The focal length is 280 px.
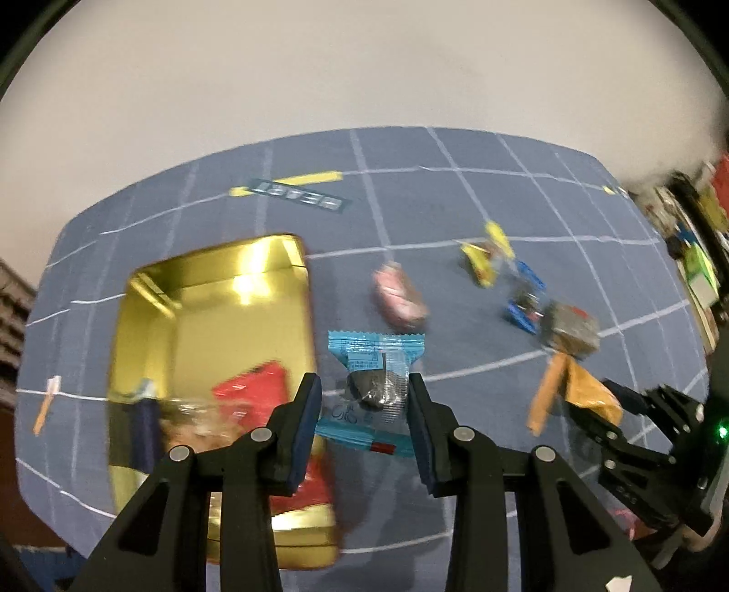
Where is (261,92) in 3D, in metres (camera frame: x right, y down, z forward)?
(-0.142, -0.303, 0.286)

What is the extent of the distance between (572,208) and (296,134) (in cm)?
42.5

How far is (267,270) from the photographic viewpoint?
0.245 metres

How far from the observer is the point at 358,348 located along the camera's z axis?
0.126m

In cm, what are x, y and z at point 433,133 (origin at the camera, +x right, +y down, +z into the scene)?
(10.9, -27.3, 36.4)

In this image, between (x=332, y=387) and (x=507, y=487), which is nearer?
(x=507, y=487)

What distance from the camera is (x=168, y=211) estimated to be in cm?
29.8

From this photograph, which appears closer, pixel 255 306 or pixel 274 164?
pixel 255 306

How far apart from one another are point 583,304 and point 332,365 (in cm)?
26.5

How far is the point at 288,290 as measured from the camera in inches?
9.42

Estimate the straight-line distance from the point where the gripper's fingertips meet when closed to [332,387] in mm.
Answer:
80

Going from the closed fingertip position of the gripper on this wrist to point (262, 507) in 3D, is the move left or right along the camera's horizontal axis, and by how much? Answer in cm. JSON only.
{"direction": "left", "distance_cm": 2.4}

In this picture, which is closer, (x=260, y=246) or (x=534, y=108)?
(x=260, y=246)

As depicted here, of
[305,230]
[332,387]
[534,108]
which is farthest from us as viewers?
[534,108]

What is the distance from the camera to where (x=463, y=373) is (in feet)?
0.675

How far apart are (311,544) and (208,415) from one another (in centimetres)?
12.2

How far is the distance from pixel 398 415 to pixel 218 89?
439mm

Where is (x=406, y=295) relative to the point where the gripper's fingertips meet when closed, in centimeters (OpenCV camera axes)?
(3.1, -4.5, 7.2)

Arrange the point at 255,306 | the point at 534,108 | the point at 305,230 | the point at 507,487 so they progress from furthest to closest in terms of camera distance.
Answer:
1. the point at 534,108
2. the point at 305,230
3. the point at 255,306
4. the point at 507,487

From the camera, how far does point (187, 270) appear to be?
21.8 cm

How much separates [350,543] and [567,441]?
19.4cm

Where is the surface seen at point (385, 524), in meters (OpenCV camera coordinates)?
(0.016, 0.152, 0.156)

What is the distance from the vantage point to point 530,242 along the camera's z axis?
26.8cm

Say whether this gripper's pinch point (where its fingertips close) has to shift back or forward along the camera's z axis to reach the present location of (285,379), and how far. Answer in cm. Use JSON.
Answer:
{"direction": "forward", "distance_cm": 6.6}

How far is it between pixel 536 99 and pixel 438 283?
413 mm

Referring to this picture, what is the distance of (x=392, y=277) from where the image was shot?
209 millimetres

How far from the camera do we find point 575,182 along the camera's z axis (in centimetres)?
33.5
